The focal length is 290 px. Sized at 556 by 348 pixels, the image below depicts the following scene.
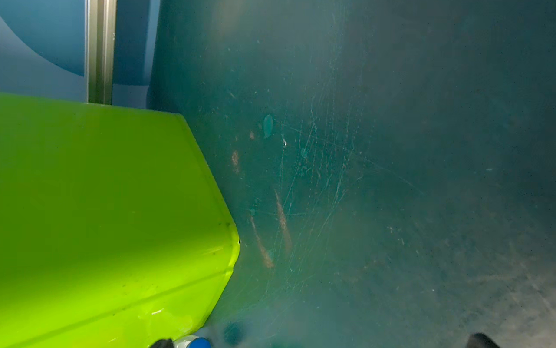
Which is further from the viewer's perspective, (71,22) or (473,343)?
(71,22)

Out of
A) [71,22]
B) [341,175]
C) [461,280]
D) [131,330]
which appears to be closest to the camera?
[461,280]

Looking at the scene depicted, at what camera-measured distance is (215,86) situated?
350 mm

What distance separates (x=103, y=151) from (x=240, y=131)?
0.465 ft

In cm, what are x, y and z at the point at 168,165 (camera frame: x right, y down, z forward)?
(-12.2, -0.8, 34.9)

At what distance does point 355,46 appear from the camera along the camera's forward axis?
0.627 ft

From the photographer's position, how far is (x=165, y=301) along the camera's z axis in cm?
30.4

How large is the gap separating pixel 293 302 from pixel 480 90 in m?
0.210

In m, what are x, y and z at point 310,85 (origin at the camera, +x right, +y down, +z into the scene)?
(0.027, -0.064, 0.226)

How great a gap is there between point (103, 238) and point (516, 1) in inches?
12.27

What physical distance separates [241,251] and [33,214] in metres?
0.177

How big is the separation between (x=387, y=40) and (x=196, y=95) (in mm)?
276

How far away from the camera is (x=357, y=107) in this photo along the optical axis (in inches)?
7.60

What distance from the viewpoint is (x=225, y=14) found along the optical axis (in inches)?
12.59

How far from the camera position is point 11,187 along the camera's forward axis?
0.257 m

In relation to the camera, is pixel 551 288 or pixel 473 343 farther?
pixel 551 288

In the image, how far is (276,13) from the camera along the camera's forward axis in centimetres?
25.5

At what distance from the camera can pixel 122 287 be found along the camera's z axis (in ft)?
0.848

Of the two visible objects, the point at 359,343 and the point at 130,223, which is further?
the point at 130,223

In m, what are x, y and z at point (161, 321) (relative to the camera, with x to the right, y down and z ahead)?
(-0.126, 0.152, 0.333)

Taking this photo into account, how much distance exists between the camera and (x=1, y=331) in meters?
0.214

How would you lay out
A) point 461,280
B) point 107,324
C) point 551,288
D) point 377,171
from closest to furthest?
point 551,288, point 461,280, point 377,171, point 107,324

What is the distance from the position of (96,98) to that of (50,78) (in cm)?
7.9
